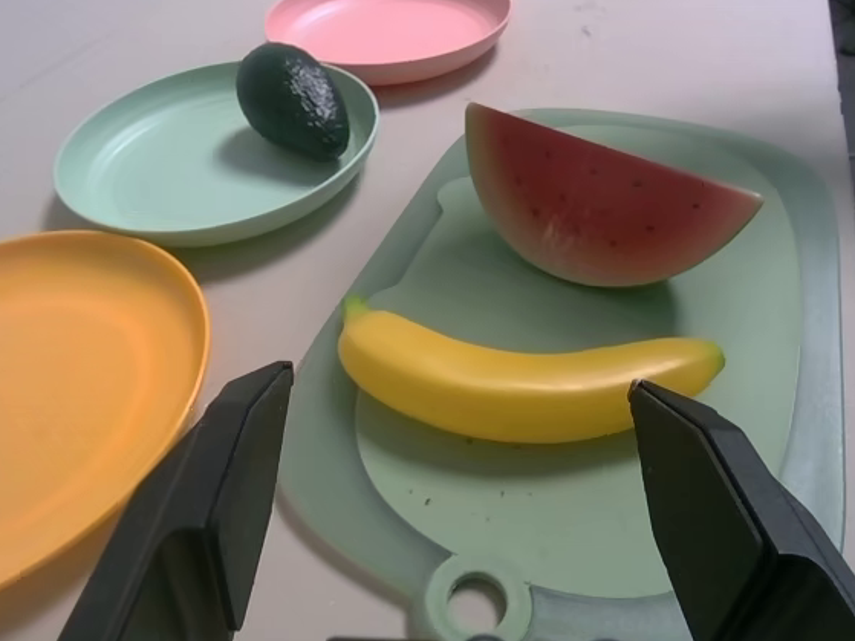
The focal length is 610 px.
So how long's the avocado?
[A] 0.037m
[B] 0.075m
[B] 0.075m
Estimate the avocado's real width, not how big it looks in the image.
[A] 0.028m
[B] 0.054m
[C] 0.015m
[B] 0.054m
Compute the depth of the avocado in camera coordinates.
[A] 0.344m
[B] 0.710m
[A] 0.344m
